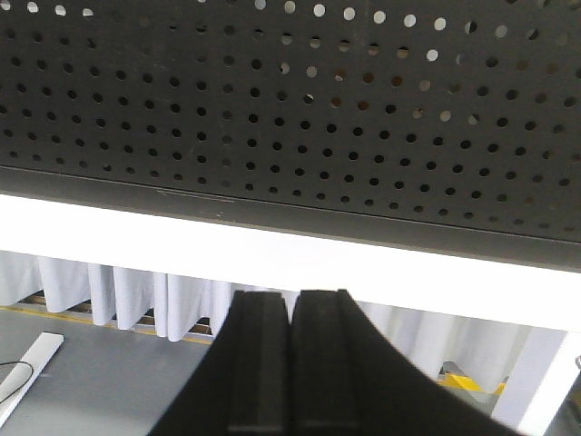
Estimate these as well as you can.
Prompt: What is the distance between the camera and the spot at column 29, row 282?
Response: 54.3 in

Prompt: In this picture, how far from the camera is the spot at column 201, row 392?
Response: 2.9 in

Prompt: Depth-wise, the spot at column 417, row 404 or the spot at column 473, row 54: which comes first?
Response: the spot at column 417, row 404

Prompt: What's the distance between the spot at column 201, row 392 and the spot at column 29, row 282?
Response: 60.3 in

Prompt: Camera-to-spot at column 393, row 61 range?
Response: 9.9 in

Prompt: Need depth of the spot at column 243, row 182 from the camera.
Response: 11.7 in

